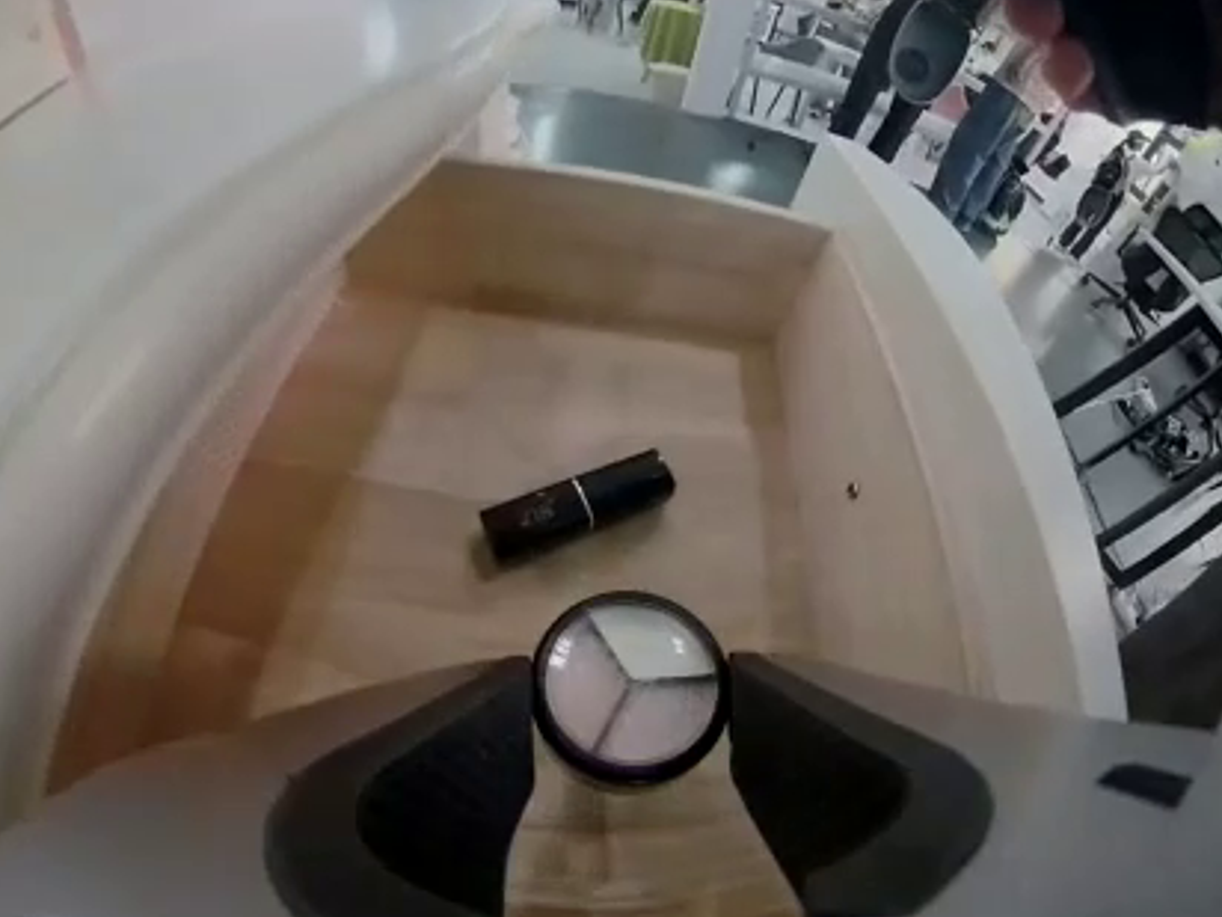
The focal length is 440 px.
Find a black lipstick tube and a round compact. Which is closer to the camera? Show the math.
Black lipstick tube: at (573, 505), depth ≈ 16.0 cm
Round compact: at (630, 684), depth ≈ 9.5 cm
Compare the depths: 9.5 < 16.0
Answer: round compact
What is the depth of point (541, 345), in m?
0.221
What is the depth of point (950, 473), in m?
0.114
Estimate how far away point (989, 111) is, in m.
1.369
